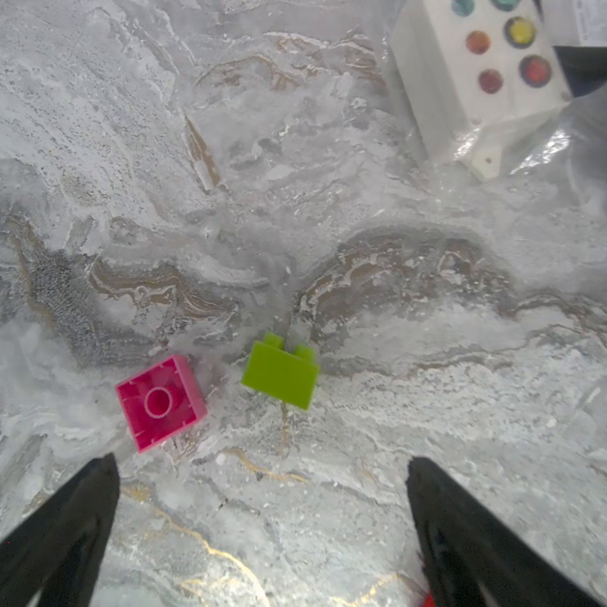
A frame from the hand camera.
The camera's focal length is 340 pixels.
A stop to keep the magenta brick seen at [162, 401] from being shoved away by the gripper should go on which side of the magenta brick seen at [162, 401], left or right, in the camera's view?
Left.
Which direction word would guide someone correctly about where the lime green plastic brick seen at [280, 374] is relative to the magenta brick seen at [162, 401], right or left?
Right.
